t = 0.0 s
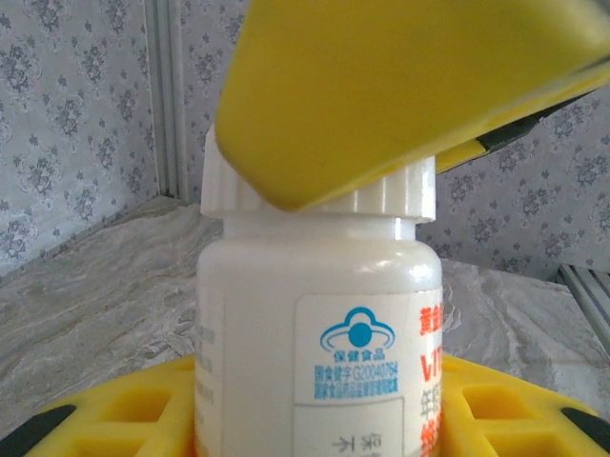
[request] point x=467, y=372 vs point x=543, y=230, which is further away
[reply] point x=543, y=230
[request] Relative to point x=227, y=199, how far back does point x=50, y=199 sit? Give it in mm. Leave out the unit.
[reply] 440
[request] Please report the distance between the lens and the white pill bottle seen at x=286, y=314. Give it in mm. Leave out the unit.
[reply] 55
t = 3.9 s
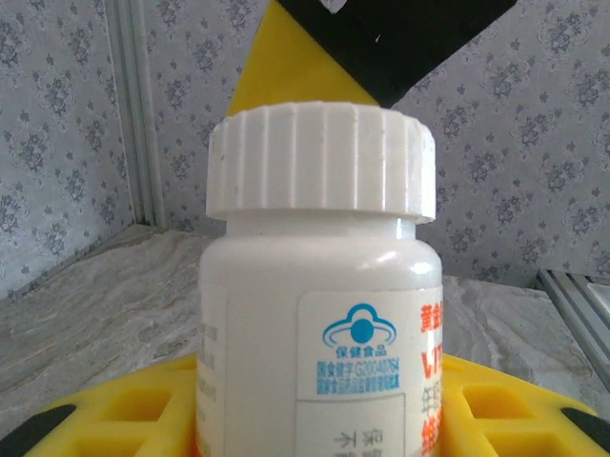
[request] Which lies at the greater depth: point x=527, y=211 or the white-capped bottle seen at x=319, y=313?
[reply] point x=527, y=211
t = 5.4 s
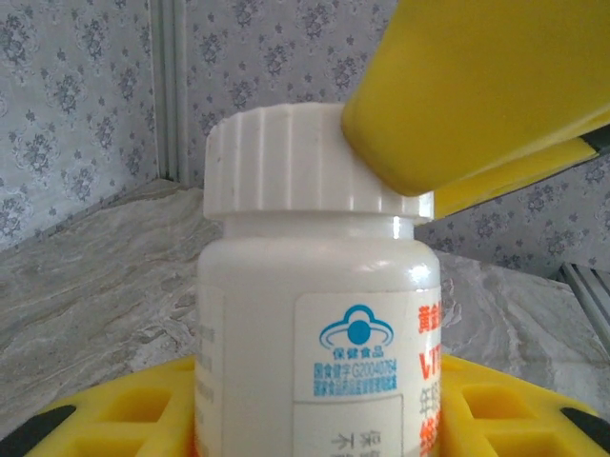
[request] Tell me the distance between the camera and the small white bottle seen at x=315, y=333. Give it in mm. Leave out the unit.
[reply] 49
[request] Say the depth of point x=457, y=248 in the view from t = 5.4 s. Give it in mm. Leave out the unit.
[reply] 664
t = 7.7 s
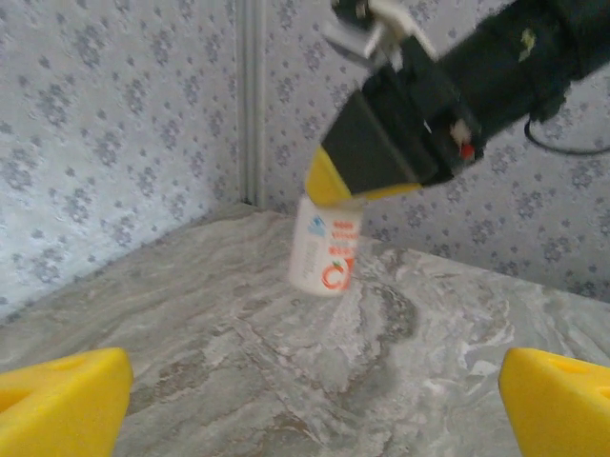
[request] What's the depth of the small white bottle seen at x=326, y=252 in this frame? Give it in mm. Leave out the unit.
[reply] 242
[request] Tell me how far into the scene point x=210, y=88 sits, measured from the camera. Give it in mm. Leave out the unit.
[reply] 670
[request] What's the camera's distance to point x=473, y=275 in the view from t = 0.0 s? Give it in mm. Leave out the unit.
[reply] 568
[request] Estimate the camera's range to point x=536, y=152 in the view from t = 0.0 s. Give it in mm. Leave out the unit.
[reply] 572
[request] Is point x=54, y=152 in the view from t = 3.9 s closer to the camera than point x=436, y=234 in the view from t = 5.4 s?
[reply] Yes
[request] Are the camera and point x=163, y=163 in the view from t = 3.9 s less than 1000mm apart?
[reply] Yes
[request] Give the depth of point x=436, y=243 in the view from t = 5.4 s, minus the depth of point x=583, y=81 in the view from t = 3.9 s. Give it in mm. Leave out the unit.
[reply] 152
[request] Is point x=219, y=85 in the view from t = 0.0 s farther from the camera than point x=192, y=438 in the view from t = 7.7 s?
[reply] Yes
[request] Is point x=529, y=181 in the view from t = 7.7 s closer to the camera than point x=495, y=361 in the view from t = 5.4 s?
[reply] No
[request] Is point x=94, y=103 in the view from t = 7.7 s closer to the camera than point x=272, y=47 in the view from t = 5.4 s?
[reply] Yes
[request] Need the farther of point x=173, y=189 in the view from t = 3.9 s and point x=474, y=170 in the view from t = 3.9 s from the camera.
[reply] point x=173, y=189 in the view from t = 3.9 s
